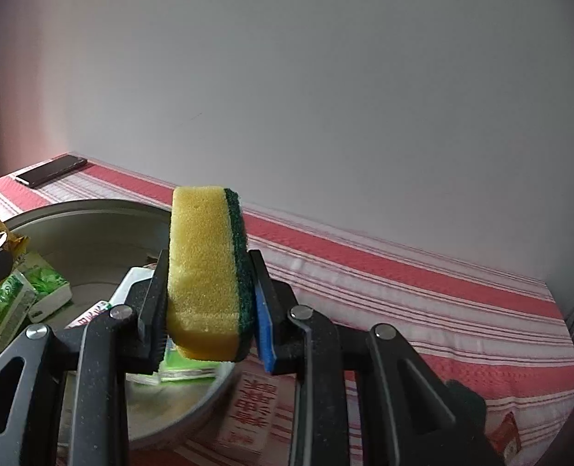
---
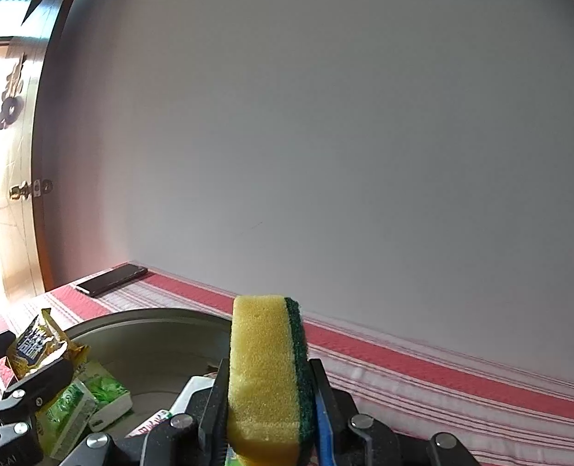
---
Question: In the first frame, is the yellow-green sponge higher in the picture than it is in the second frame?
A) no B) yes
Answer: B

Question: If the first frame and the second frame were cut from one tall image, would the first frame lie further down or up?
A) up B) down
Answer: B

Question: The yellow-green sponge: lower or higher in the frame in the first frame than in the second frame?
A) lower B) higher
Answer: B

